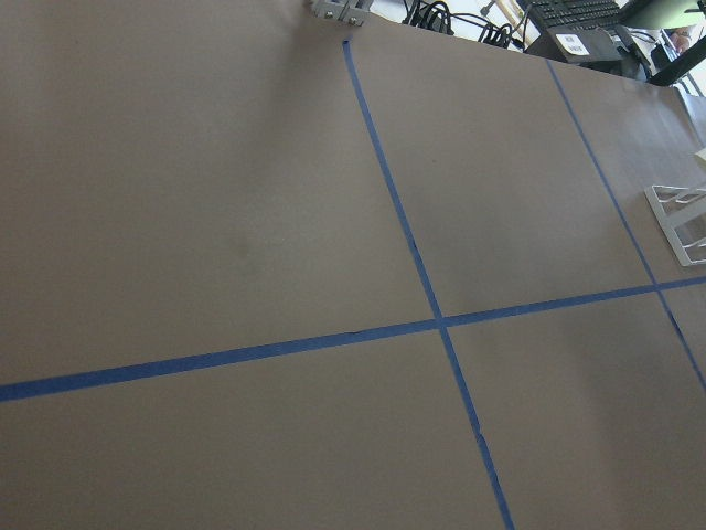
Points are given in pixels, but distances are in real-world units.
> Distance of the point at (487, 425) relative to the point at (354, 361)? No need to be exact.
Around 141 mm
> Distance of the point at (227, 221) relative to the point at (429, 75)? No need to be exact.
Around 365 mm
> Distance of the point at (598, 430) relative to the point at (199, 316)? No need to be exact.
Around 416 mm
